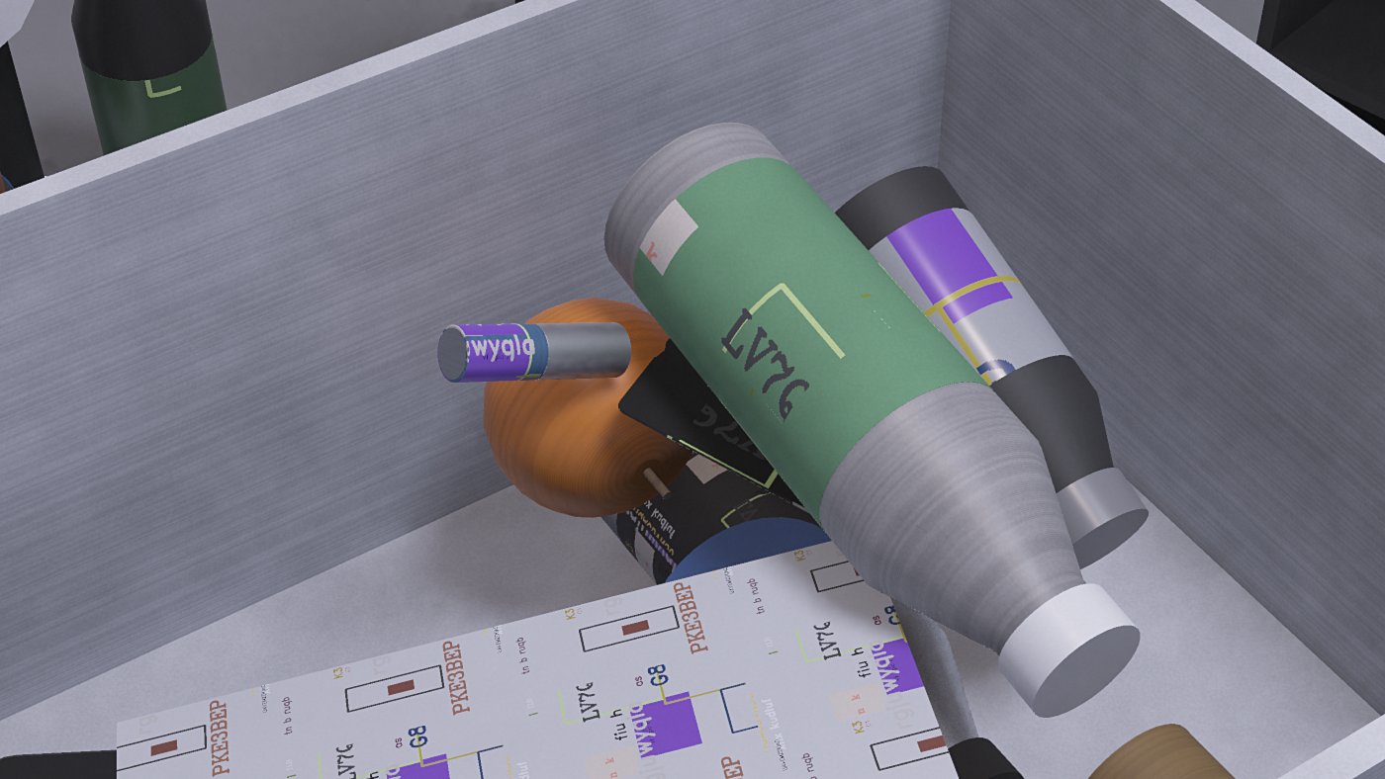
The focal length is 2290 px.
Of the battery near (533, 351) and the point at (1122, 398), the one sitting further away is the point at (1122, 398).
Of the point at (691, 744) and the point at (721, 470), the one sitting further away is the point at (721, 470).
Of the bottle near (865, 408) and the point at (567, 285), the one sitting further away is the point at (567, 285).
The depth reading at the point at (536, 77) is 24.0 in.
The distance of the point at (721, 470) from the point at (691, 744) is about 5.1 in.
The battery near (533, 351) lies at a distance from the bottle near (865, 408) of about 3.5 in.
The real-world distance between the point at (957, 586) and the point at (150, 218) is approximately 8.6 in.
